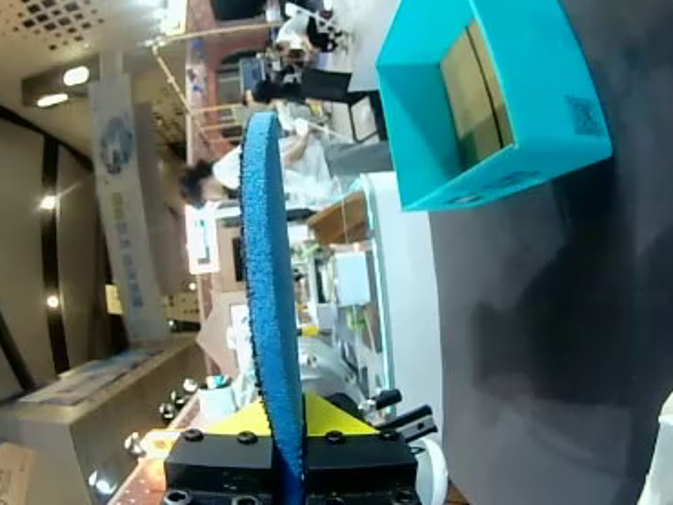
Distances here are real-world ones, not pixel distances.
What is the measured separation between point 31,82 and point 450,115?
7127 mm

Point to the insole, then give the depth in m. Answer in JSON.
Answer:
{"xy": [266, 244], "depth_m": 0.079}

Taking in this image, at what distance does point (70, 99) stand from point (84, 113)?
385 millimetres

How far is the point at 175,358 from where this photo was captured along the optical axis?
6041mm

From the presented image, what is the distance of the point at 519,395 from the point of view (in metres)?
0.548

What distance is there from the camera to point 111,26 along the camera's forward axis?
4.489m

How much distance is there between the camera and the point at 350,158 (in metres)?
1.863

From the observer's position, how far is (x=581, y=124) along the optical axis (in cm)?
31.2

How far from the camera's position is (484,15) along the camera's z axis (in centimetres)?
30.6

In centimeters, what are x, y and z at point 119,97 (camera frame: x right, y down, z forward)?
(-349.4, -259.3, 517.1)

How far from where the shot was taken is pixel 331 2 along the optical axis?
3690 millimetres

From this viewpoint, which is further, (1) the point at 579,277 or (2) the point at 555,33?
(1) the point at 579,277

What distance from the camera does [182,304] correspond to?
21.790 feet

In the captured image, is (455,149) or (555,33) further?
(455,149)

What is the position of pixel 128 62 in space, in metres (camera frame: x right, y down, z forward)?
(-3.380, -3.219, 5.126)

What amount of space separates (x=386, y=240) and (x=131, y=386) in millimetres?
5062

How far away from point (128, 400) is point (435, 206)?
552.0cm

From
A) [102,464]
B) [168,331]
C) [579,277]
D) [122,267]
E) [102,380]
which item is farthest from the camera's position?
[168,331]
